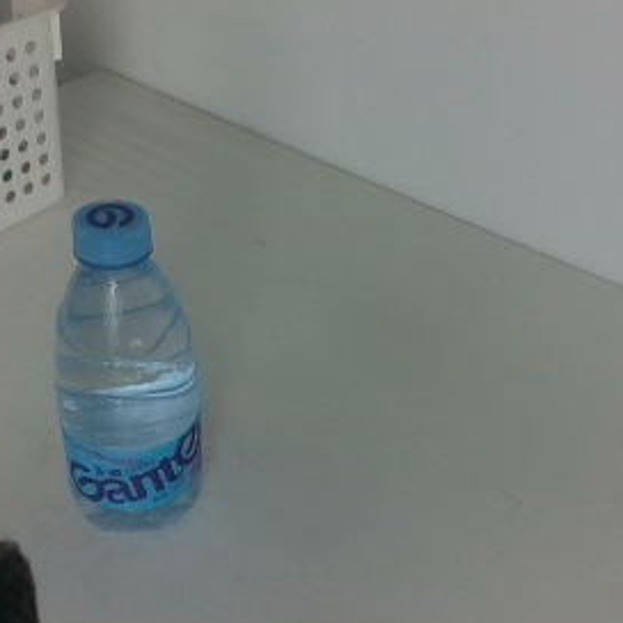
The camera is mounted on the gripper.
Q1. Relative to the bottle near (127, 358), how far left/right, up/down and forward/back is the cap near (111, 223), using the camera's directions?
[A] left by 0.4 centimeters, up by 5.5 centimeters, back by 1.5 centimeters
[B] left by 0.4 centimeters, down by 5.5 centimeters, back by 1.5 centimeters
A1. A

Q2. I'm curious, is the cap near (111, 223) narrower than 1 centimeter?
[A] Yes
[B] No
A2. B

